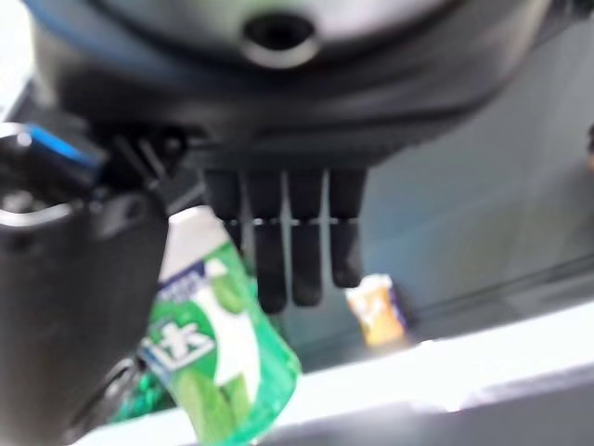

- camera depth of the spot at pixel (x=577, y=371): 16.7 cm
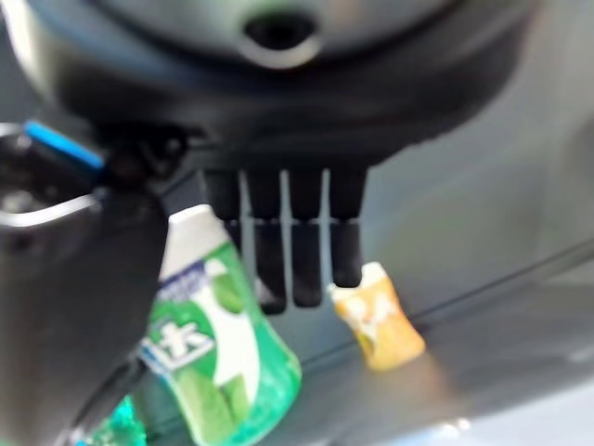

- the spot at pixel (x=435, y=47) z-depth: 4.5 cm
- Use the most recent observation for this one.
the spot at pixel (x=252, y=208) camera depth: 11.2 cm
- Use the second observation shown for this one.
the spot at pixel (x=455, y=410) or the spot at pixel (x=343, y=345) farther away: The spot at pixel (x=343, y=345)
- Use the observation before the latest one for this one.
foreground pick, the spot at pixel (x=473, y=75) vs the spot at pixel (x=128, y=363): The spot at pixel (x=473, y=75)
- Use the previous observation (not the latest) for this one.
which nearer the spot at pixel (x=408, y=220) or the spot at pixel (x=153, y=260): The spot at pixel (x=153, y=260)
